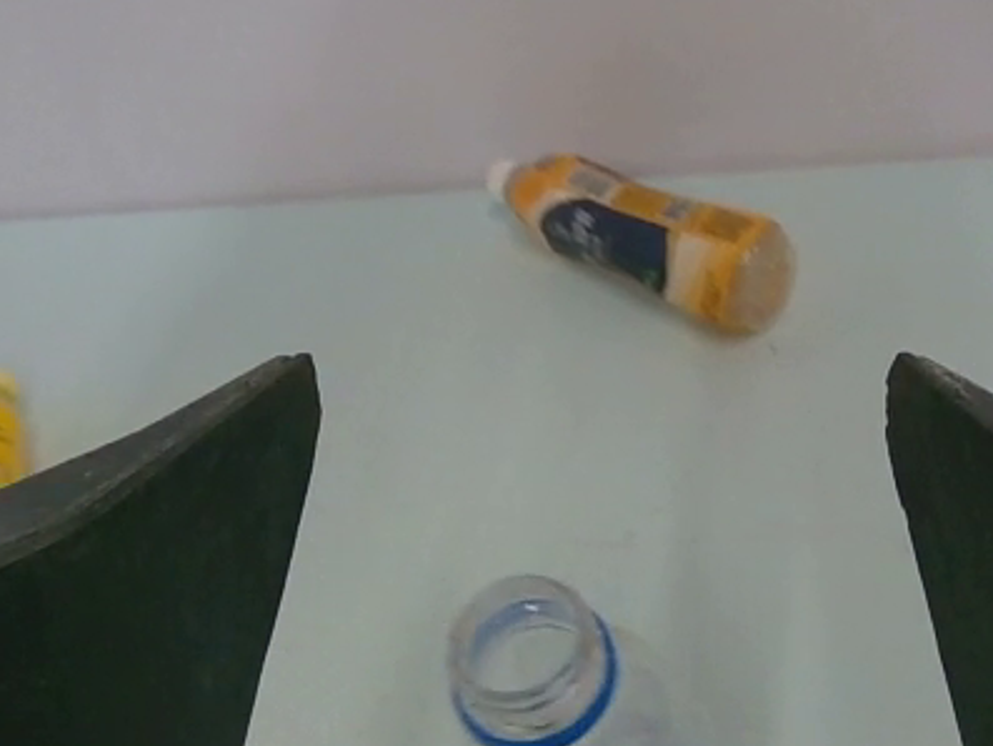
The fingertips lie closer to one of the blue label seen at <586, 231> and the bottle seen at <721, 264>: the bottle.
